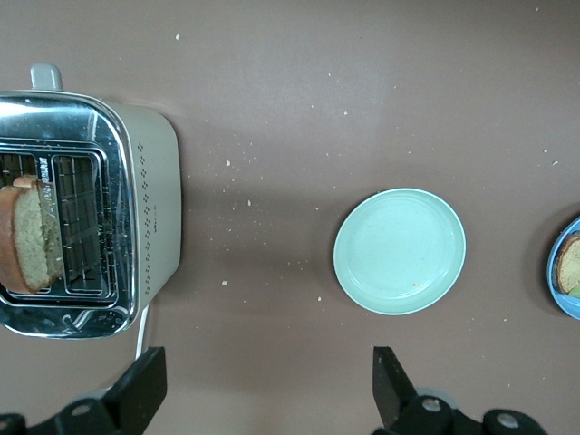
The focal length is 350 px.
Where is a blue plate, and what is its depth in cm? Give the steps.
Location: (400, 246)
Opposite edges: (352, 299), (447, 204)
Size in pixels = √((447 − 352)² + (299 − 204)²) = 134 px
True size ≈ 19.9 cm
Depth = focal length × true size / size in pixels = 350 × 19.9 / 134 = 52.0 cm
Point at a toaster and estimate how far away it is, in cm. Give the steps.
Location: (107, 158)
Opposite edges: (90, 97), (90, 337)
Size in pixels = 337 − 97 = 240 px
True size ≈ 24.1 cm
Depth = focal length × true size / size in pixels = 350 × 24.1 / 240 = 35.1 cm
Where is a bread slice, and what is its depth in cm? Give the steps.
Location: (31, 248)
Opposite edges: (31, 178), (31, 293)
Size in pixels = 293 − 178 = 115 px
True size ≈ 10.5 cm
Depth = focal length × true size / size in pixels = 350 × 10.5 / 115 = 32.0 cm
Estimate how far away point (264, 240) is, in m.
0.54
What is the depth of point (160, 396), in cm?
14.3
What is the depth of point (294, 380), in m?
0.59
